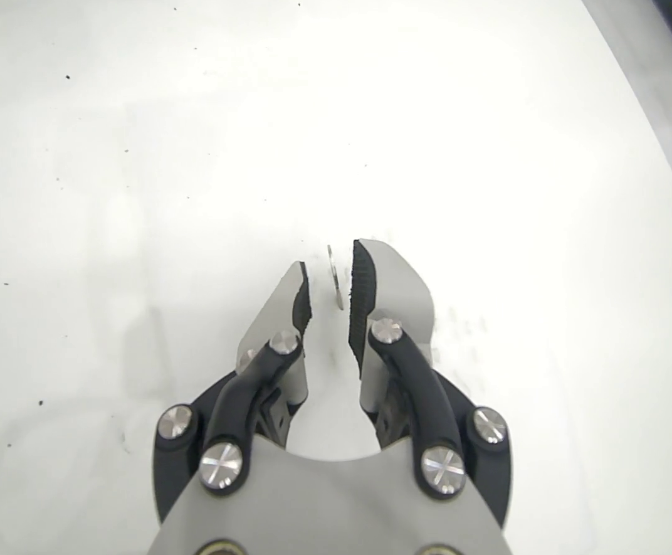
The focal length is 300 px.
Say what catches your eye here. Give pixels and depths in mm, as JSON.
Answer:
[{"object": "key", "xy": [338, 291], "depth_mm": 148}]

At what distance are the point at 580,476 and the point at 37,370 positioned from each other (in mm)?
281

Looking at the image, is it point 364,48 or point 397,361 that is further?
point 364,48

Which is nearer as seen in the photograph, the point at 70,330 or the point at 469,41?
the point at 70,330

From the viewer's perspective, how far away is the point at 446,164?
174 mm

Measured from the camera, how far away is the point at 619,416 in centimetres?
18.2

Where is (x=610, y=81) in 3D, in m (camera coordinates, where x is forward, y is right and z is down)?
(0.229, 0.227, -0.159)

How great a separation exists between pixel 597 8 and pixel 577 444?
90.97 inches

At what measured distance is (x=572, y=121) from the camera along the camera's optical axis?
20.8 centimetres

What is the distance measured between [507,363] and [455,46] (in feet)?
0.668

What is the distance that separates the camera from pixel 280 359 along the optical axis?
0.244 ft

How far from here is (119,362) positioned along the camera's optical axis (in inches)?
4.81

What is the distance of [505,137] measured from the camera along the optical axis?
0.189m

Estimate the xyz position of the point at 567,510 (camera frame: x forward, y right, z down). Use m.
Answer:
(0.165, 0.129, 0.130)

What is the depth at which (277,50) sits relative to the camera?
0.519 ft

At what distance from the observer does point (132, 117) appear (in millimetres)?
135

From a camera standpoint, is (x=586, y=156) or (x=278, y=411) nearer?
(x=278, y=411)

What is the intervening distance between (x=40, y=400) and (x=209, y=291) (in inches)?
3.33
